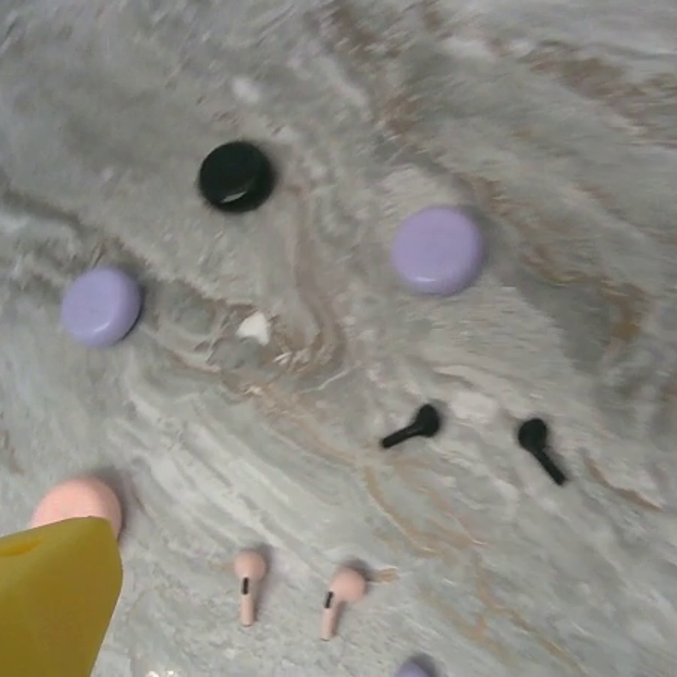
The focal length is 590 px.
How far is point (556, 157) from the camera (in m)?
0.325
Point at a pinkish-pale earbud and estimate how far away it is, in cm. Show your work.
Pixel: (347, 586)
Edge pixels: (322, 620), (358, 573)
Span in pixels = √((358 − 322)² + (620 − 573)²) = 59 px
Physical span ≈ 2.6 cm
Depth = focal length × physical span ÷ span in pixels = 590 × 2.6 ÷ 59 = 26.0 cm
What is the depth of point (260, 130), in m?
0.387
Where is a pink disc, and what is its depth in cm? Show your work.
Pixel: (82, 496)
Edge pixels: (41, 500), (120, 508)
Span in pixels = √((120 − 41)² + (508 − 500)²) = 79 px
Physical span ≈ 4.4 cm
Depth = focal length × physical span ÷ span in pixels = 590 × 4.4 ÷ 79 = 32.9 cm
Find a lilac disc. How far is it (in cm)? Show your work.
Pixel: (437, 250)
Edge pixels: (390, 251), (483, 251)
Span in pixels = 483 − 390 = 93 px
Physical span ≈ 4.9 cm
Depth = focal length × physical span ÷ span in pixels = 590 × 4.9 ÷ 93 = 31.1 cm
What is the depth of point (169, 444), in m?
0.323
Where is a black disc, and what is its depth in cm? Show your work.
Pixel: (235, 180)
Edge pixels: (199, 176), (272, 176)
Span in pixels = 272 − 199 = 73 px
Physical span ≈ 4.7 cm
Depth = focal length × physical span ÷ span in pixels = 590 × 4.7 ÷ 73 = 38.0 cm
